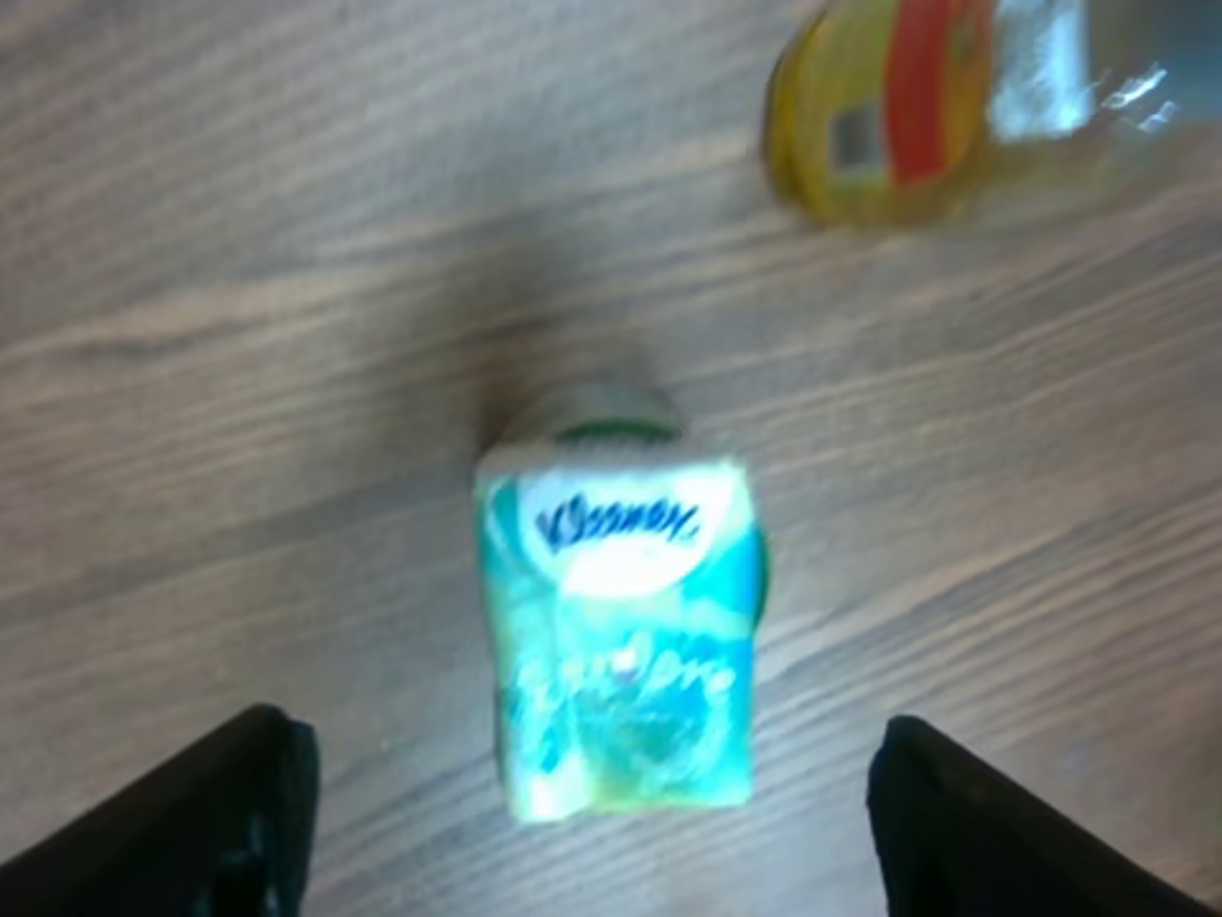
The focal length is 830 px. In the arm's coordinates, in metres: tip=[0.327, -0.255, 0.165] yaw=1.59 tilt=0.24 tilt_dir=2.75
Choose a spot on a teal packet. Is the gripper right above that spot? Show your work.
Teal packet: at (625, 561)
Spot straight below the gripper: (549, 569)
Error right in the picture: about 0.014 m
Error up in the picture: about 0.002 m
Picture right, in the arm's axes = (cos(yaw), sin(yaw)) = (cos(1.59), sin(1.59)) = (-0.019, 1.000)
Picture up, in the arm's axes = (-sin(yaw), cos(yaw)) = (-1.000, -0.019)
Move = error right * picture right + error up * picture up = 0.014 * (-0.019, 1.000) + 0.002 * (-1.000, -0.019) = (-0.002, 0.014) m
Goal = tip + move = (0.327, -0.255) + (-0.002, 0.014) = (0.325, -0.241) m
Length of the move = sqrt((-0.002)^2 + 0.014^2) = 0.014 m
Lined up (within 0.02 m)? 0.014 < 0.02, so yes
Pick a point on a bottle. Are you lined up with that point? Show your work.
Bottle: at (976, 113)
Spot straight below the gripper: (549, 569)
Error right in the picture: about 0.072 m
Error up in the picture: about 0.081 m
Picture right, in the arm's axes = (cos(yaw), sin(yaw)) = (cos(1.59), sin(1.59)) = (-0.019, 1.000)
Picture up, in the arm's axes = (-sin(yaw), cos(yaw)) = (-1.000, -0.019)
Move = error right * picture right + error up * picture up = 0.072 * (-0.019, 1.000) + 0.081 * (-1.000, -0.019) = (-0.082, 0.070) m
Goal = tip + move = (0.327, -0.255) + (-0.082, 0.070) = (0.245, -0.185) m
Length of the move = sqrt((-0.082)^2 + 0.070^2) = 0.108 m
Lined up (within 0.02 m)? 0.108 >= 0.02, so no
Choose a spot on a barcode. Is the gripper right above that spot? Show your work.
Barcode: at (856, 126)
Spot straight below the gripper: (549, 569)
Error right in the picture: about 0.071 m
Error up in the picture: about 0.086 m
Picture right, in the arm's axes = (cos(yaw), sin(yaw)) = (cos(1.59), sin(1.59)) = (-0.019, 1.000)
Picture up, in the arm's axes = (-sin(yaw), cos(yaw)) = (-1.000, -0.019)
Move = error right * picture right + error up * picture up = 0.071 * (-0.019, 1.000) + 0.086 * (-1.000, -0.019) = (-0.087, 0.069) m
Goal = tip + move = (0.327, -0.255) + (-0.087, 0.069) = (0.240, -0.186) m
Length of the move = sqrt((-0.087)^2 + 0.069^2) = 0.111 m
Lined up (within 0.02 m)? 0.111 >= 0.02, so no
